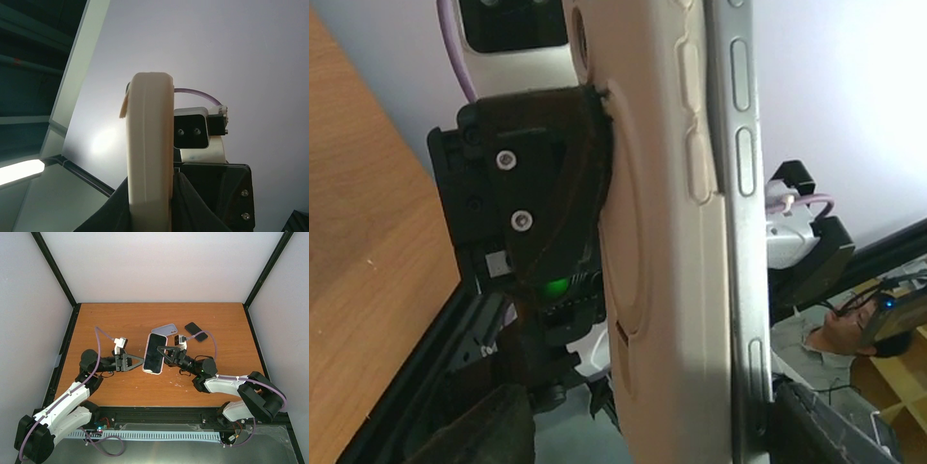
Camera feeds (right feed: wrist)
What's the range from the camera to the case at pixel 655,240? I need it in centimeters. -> Depth: 8.7 centimeters.
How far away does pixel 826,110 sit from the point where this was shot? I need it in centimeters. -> Its depth is about 70.8 centimeters.
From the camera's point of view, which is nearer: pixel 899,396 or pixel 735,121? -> Pixel 735,121 is closer.
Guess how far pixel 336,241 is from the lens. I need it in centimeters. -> Roughly 49.0 centimeters.
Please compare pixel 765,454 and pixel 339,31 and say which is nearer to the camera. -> Pixel 765,454 is closer to the camera.
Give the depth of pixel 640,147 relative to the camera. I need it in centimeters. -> That's 8.7 centimeters.
